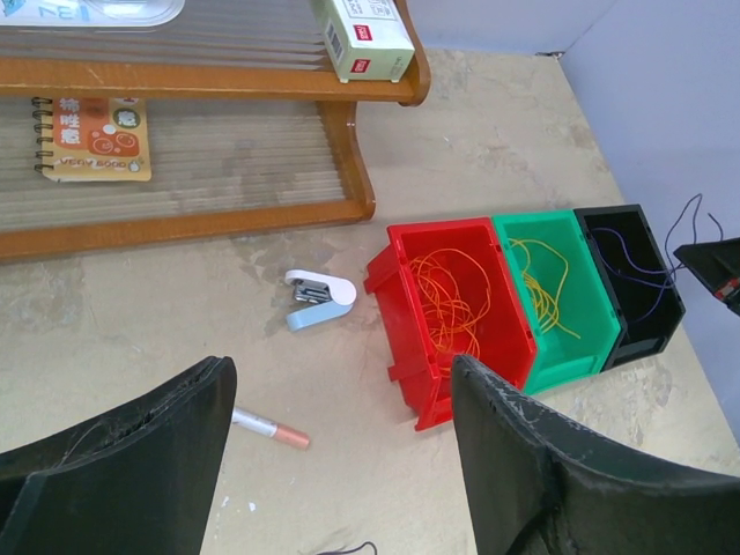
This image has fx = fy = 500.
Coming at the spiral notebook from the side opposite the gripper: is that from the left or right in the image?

left

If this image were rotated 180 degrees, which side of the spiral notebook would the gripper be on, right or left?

left

